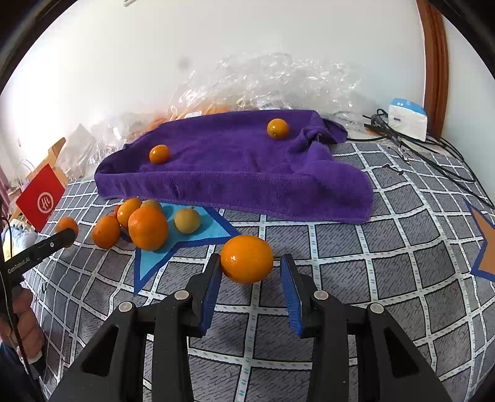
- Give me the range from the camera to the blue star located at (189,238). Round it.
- 17 cm
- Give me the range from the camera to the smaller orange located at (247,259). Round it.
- 10 cm
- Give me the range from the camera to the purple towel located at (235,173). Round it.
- 17 cm
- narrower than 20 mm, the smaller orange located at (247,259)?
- no
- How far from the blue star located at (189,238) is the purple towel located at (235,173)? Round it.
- 7 cm
